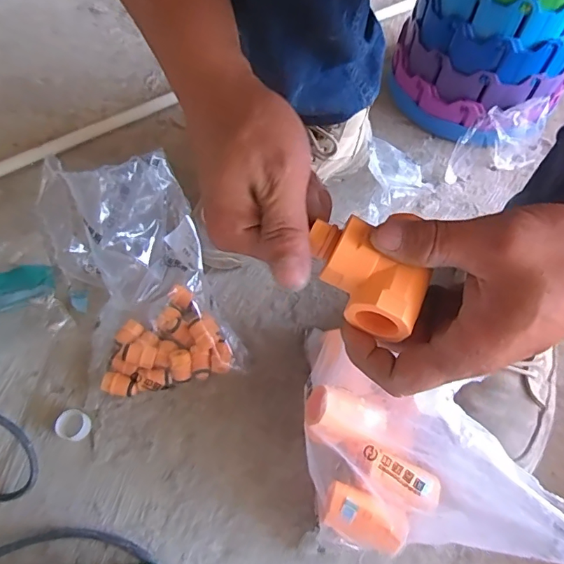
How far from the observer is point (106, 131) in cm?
62.5

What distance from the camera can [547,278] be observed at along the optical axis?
0.204m

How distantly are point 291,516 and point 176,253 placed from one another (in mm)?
285

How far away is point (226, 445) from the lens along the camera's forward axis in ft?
1.475

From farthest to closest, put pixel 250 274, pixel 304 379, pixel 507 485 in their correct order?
pixel 250 274 > pixel 304 379 > pixel 507 485

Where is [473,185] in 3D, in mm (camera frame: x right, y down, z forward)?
(254, -128, 607)

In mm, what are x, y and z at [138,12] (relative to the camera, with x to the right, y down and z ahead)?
(-89, -167, 283)

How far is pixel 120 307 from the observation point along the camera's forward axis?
49.6cm

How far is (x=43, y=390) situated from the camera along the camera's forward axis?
47.1cm

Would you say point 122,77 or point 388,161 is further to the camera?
point 122,77

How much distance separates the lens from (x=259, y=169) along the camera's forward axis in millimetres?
232

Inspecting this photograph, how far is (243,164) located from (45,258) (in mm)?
392

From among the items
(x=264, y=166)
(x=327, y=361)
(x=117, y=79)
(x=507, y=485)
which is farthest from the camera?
(x=117, y=79)

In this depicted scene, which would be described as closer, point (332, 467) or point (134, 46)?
point (332, 467)

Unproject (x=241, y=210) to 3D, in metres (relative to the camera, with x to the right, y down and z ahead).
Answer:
(-0.022, -0.038, 0.241)

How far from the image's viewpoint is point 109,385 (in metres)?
0.452

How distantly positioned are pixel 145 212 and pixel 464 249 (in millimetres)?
378

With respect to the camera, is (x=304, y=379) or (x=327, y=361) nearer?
(x=327, y=361)

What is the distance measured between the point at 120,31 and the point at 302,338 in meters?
0.583

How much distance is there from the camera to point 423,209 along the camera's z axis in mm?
587

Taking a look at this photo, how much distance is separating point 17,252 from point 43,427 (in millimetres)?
200

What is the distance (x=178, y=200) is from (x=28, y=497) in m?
0.329

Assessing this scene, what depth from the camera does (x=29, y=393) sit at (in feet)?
1.535
